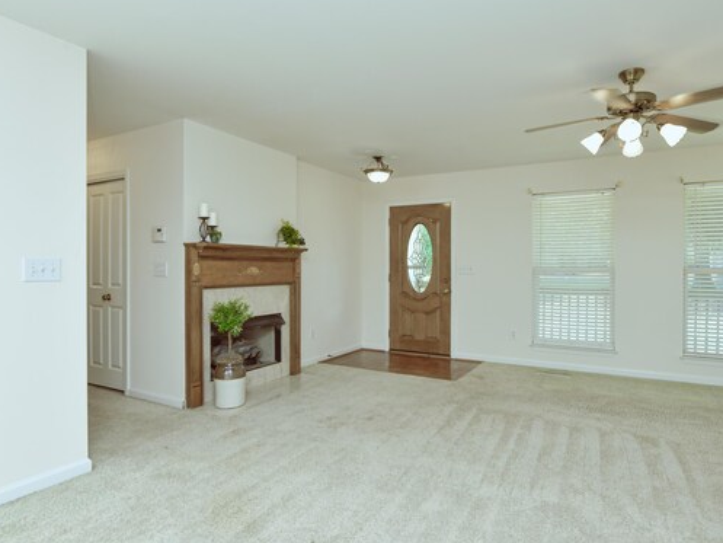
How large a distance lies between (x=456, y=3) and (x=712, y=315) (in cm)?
437

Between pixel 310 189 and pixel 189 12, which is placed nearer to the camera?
pixel 189 12

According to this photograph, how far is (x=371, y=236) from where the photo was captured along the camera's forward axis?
6.55 m

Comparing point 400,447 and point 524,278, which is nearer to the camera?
point 400,447

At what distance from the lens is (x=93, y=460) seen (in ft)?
9.61

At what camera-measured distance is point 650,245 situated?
468 cm

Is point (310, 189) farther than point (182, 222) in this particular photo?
Yes

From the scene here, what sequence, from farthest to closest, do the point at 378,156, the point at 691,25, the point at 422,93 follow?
the point at 378,156, the point at 422,93, the point at 691,25

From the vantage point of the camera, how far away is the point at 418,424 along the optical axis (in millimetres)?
3412

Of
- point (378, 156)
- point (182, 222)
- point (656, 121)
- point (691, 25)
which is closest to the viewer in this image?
point (691, 25)

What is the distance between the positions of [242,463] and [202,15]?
254cm

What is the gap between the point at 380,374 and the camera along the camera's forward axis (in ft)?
16.4

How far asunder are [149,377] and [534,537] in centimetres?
354

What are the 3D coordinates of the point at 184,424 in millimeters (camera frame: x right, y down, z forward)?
(-1357, 1183, 3552)

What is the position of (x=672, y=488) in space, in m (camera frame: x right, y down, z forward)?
(1.74, 1.21, 2.32)

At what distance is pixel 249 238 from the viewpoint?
4.60 m

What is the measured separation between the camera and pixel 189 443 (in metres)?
3.16

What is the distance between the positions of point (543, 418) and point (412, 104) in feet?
8.94

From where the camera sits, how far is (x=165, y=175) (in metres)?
4.07

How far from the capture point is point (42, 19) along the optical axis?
2459mm

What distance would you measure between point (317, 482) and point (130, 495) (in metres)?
0.99

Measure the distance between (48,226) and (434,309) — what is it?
445 cm

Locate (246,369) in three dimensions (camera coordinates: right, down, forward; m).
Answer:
(-1.15, 0.99, 4.60)
